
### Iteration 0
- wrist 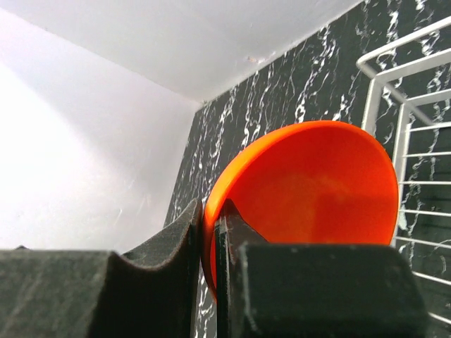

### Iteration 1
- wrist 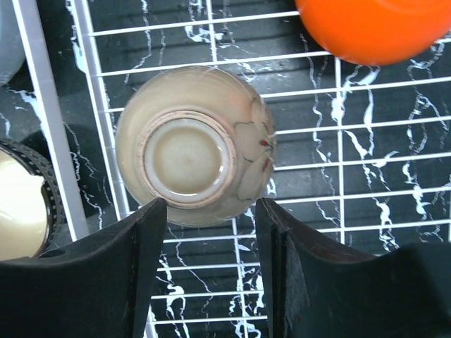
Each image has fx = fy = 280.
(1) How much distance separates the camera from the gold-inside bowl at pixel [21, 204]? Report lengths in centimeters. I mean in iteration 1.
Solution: 25
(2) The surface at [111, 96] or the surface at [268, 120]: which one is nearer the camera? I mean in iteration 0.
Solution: surface at [268, 120]
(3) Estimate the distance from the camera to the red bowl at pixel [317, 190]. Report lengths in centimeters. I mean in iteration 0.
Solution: 18
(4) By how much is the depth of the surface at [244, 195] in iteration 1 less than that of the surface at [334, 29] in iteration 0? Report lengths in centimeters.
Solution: 33
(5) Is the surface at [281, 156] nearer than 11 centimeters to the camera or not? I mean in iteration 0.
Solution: No
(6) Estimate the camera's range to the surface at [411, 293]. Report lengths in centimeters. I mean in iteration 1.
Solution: 4
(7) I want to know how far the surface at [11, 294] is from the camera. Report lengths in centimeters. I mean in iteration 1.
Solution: 4
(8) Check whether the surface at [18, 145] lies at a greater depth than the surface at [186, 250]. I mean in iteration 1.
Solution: No
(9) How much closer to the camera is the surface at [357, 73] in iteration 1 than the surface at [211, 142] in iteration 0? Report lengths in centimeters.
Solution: 57
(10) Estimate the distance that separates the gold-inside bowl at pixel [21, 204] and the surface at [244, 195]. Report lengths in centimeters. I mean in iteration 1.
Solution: 21
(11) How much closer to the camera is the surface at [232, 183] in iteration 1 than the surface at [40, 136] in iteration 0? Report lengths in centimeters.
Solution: 64
